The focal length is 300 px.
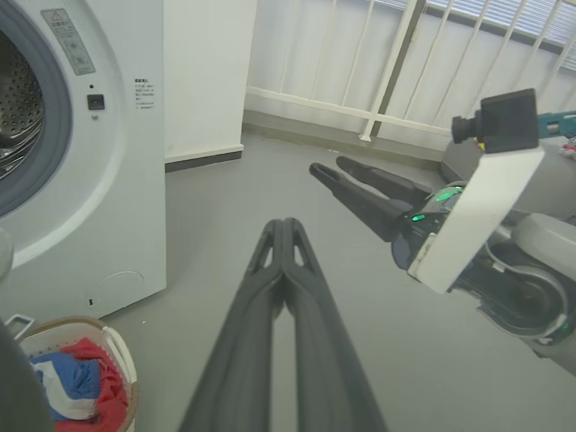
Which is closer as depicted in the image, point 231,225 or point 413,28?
point 231,225

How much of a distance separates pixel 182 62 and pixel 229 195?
0.51 meters

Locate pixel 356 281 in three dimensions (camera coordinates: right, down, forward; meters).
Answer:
(0.210, 0.205, 0.927)

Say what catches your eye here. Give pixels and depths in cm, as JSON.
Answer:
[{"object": "white railing", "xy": [395, 66], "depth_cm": 173.3}]

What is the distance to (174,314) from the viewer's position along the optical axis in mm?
720

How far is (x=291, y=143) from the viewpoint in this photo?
1790 millimetres

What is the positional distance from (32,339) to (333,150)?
1.62 metres

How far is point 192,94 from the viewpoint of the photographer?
1140mm

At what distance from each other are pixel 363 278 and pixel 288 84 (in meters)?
1.49

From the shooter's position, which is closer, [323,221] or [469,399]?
[469,399]

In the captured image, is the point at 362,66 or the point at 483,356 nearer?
the point at 483,356

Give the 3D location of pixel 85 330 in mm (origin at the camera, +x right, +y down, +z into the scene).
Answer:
(-347, 196, 512)

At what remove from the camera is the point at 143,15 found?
0.40 meters

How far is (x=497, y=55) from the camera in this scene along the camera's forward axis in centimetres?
163.6

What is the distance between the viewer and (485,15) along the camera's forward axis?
153.2cm

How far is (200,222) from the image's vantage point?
1.02 meters

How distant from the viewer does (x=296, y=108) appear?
6.641 ft

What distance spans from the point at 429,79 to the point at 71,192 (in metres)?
1.96
